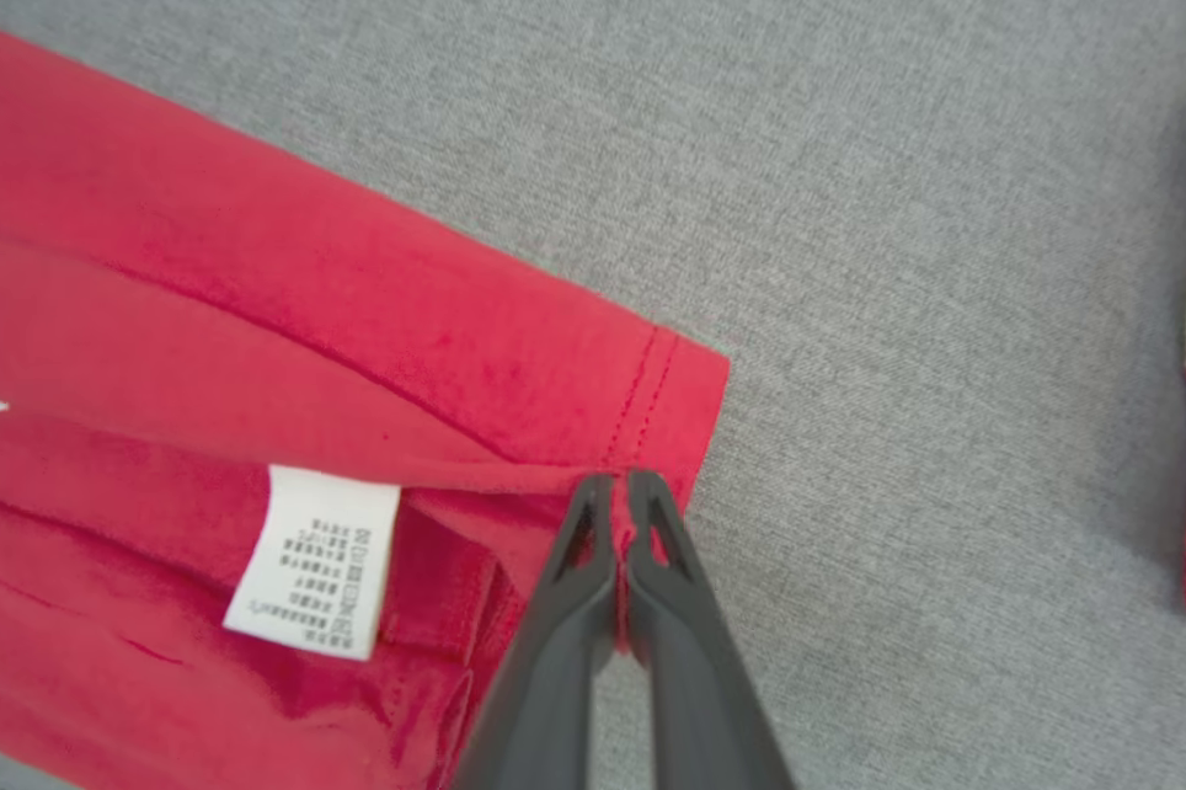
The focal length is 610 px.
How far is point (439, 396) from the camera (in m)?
0.130
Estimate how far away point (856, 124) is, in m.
0.142
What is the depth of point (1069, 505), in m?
0.144
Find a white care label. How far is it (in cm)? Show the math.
Pixel: (314, 560)
Edges: (295, 647), (332, 475)
Apparent size = √((332 - 295)² + (647 - 475)²) = 176 px
True size ≈ 3.1 cm
Depth = focal length · true size / apparent size = 610 · 3.1 / 176 = 10.7 cm
